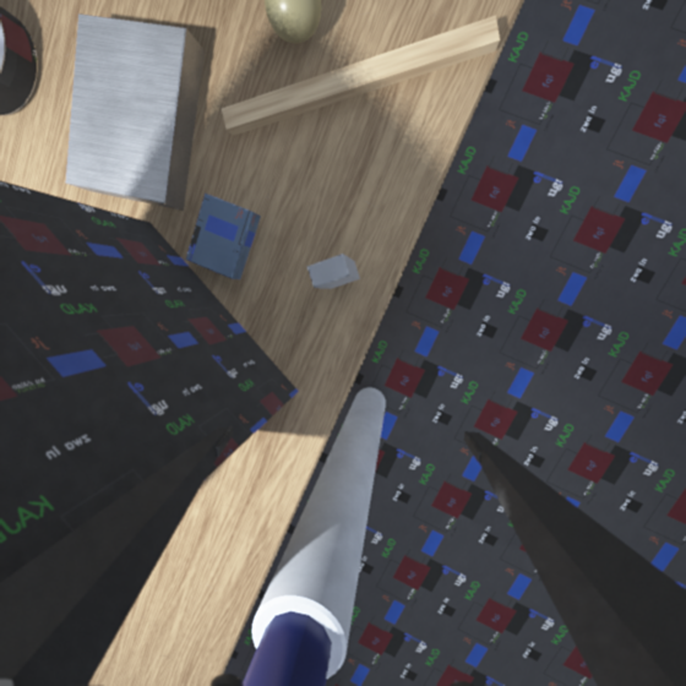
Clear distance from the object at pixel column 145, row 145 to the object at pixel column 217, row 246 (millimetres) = 24
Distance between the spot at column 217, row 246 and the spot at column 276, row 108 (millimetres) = 115
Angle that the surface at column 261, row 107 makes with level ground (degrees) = 0
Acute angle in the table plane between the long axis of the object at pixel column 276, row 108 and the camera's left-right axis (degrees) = 12
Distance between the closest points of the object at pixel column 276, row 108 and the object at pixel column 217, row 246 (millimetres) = 52
